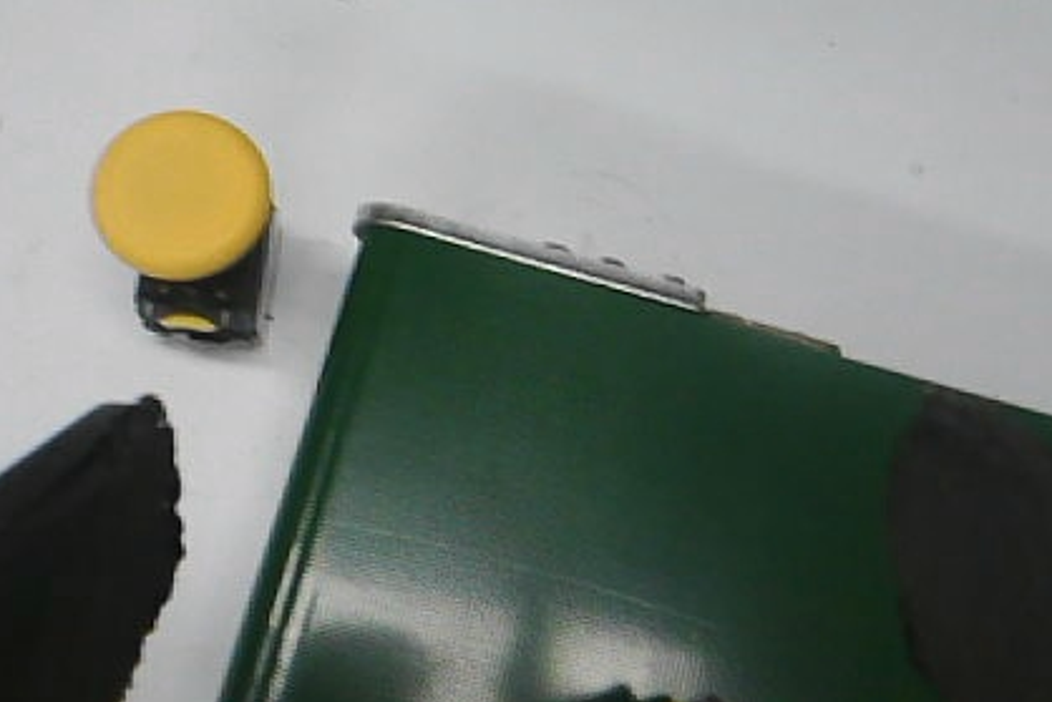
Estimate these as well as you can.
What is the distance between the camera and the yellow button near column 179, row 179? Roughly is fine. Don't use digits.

twenty-seven centimetres

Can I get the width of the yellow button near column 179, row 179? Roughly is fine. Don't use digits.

four centimetres

